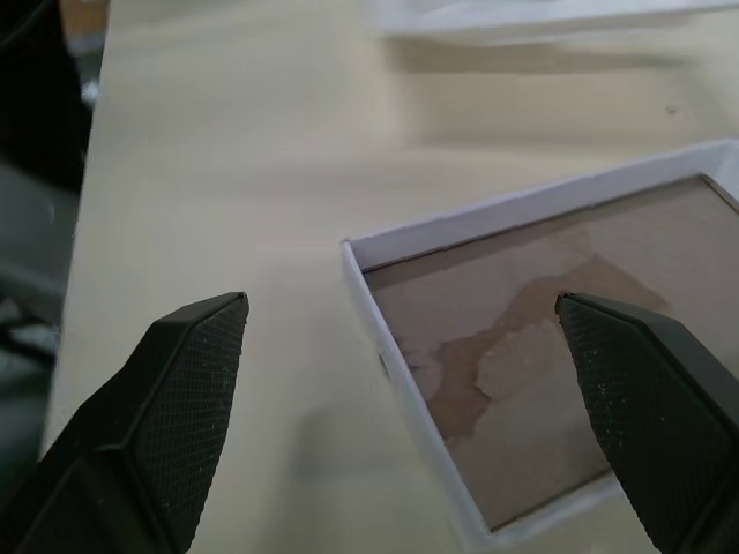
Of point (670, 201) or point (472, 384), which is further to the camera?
point (670, 201)

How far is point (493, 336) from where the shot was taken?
15.1 centimetres

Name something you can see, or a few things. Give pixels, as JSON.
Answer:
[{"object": "box", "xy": [544, 345]}]

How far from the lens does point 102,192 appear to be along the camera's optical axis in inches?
7.46

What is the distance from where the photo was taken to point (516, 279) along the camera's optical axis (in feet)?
0.55

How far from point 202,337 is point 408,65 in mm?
218

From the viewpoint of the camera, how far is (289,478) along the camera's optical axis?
12.3 cm

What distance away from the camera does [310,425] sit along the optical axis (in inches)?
5.21

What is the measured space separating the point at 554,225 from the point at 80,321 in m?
0.18

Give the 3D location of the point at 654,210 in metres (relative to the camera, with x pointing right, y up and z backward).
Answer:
(0.125, 0.028, -0.193)

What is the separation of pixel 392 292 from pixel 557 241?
0.07 m

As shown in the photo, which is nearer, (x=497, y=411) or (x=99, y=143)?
(x=497, y=411)

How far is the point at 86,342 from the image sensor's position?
14.9 cm

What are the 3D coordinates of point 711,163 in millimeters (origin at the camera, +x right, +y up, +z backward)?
(160, 52, -207)

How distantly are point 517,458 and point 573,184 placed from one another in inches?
4.44

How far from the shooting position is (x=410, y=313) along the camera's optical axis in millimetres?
154

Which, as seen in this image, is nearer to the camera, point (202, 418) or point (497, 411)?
point (202, 418)

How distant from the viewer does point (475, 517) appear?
0.11 m
